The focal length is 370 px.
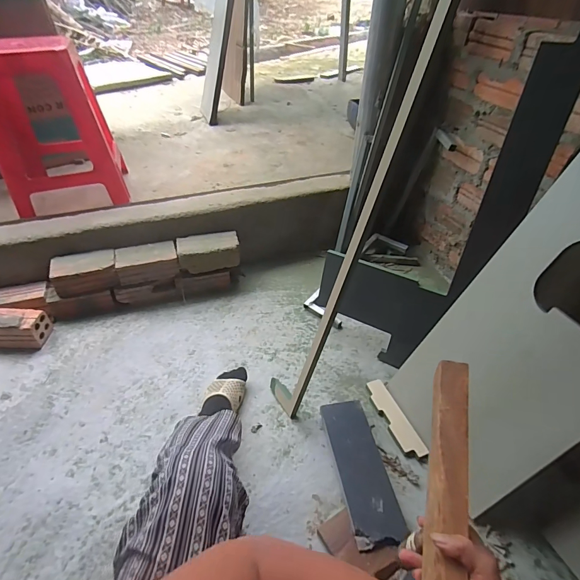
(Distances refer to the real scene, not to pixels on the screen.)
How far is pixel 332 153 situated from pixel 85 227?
1036 mm

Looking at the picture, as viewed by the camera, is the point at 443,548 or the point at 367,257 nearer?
the point at 443,548

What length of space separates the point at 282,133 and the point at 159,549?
5.763 feet

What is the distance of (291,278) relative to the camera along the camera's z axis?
1.244 metres

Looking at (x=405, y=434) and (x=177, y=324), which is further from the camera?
(x=177, y=324)

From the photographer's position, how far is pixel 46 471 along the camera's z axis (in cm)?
76.7

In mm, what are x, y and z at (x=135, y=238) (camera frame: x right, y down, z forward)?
(-469, -156, 1116)

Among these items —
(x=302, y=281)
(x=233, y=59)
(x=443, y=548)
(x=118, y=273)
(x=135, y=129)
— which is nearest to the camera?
(x=443, y=548)

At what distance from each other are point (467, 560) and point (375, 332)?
698 millimetres

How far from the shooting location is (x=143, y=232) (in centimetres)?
111.9

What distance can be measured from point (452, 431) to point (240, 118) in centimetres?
196.5

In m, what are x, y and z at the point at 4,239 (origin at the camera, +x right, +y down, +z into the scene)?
(-0.798, -0.142, 1.029)

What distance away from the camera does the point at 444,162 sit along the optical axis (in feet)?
3.791

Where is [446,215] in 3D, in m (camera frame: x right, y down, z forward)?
(0.509, -0.244, 1.203)

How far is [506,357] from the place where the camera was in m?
0.692

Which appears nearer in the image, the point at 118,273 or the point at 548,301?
the point at 548,301

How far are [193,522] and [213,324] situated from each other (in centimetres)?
73.9

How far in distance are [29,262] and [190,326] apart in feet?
1.637

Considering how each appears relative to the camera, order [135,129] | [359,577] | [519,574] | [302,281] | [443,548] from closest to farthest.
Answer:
[359,577] → [443,548] → [519,574] → [302,281] → [135,129]

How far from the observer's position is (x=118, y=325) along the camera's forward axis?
1.078 m

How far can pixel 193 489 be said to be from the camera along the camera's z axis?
396 millimetres

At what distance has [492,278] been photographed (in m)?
0.733

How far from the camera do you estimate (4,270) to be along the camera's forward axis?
1.078m
